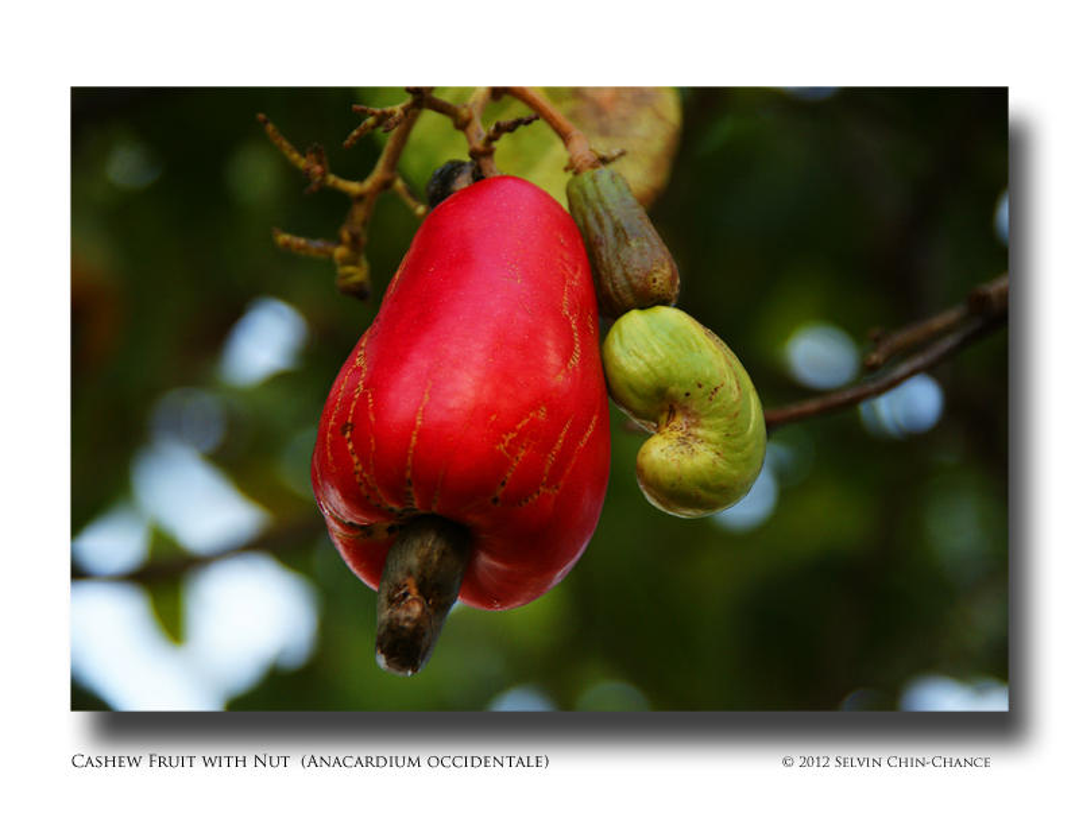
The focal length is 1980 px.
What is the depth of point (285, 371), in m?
0.533
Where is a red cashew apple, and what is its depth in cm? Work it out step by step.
Pixel: (470, 419)
Edge pixels: (413, 670), (522, 181)
Span in pixels = √((522 - 413)² + (670 - 181)²) = 501 px
Real span ≈ 8.5 cm
Distance from the camera = focal length · real span / span in pixels = 1980 · 8.5 / 501 = 33.6 cm
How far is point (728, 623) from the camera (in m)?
0.529
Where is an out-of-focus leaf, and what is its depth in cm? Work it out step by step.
Pixel: (545, 148)
Edge pixels: (364, 103), (677, 135)
Span in pixels = √((677 - 364)² + (135 - 103)²) = 315 px
Real span ≈ 6.6 cm
Distance from the camera = focal length · real span / span in pixels = 1980 · 6.6 / 315 = 41.5 cm
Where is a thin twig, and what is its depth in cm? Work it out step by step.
Pixel: (188, 561)
Edge pixels: (72, 580), (320, 529)
Span in pixels = √((320 - 72)² + (580 - 529)²) = 253 px
Real span ≈ 6.6 cm
Distance from the camera = focal length · real span / span in pixels = 1980 · 6.6 / 253 = 51.7 cm
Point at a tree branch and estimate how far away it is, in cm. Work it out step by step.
Pixel: (902, 340)
Edge pixels: (768, 429), (1005, 297)
Span in pixels = √((1005 - 768)² + (429 - 297)²) = 271 px
Real span ≈ 5.6 cm
Distance from the camera = focal length · real span / span in pixels = 1980 · 5.6 / 271 = 40.9 cm
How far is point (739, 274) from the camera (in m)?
0.524
